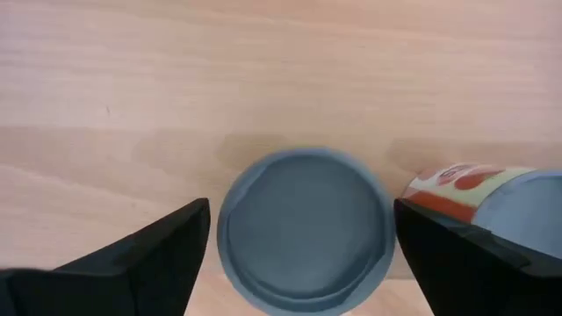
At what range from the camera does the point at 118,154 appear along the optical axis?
160 mm

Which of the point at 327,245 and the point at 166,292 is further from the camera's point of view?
the point at 327,245

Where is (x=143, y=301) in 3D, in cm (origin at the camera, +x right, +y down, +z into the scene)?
(-3.0, 3.1, 6.3)

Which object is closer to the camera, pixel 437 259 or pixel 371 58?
pixel 437 259

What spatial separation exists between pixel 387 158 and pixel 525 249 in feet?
0.315

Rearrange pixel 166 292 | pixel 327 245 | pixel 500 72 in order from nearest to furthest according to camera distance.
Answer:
pixel 166 292 → pixel 327 245 → pixel 500 72

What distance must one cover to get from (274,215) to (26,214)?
15.3cm

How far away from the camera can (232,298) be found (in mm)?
164

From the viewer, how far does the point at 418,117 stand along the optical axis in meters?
0.159

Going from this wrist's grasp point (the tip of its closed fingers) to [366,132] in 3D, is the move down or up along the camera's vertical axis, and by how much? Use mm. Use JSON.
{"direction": "up", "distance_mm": 34}

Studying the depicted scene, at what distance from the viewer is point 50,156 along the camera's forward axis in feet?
0.526

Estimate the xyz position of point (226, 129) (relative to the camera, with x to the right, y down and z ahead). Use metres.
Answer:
(-0.030, -0.017, 0.160)

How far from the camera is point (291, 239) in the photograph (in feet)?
0.349

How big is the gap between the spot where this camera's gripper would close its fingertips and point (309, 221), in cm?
0.5

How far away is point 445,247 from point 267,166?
62 mm

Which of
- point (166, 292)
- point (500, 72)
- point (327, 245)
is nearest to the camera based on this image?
point (166, 292)

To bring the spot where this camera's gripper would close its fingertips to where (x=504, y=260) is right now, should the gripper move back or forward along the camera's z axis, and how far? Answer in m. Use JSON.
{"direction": "back", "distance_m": 0.047}

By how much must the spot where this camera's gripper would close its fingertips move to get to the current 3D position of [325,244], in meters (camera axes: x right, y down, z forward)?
(0.007, 0.013, -0.003)

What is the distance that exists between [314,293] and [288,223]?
0.091ft

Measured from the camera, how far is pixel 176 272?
0.078 metres

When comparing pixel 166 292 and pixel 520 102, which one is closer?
pixel 166 292

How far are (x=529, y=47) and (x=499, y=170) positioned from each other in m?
0.097

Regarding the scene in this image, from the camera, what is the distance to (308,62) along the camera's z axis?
158mm

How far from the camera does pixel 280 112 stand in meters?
0.159

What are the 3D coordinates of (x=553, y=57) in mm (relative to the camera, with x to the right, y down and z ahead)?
(153, -57, 158)

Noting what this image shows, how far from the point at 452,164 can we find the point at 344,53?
0.086 meters

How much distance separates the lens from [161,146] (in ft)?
0.525
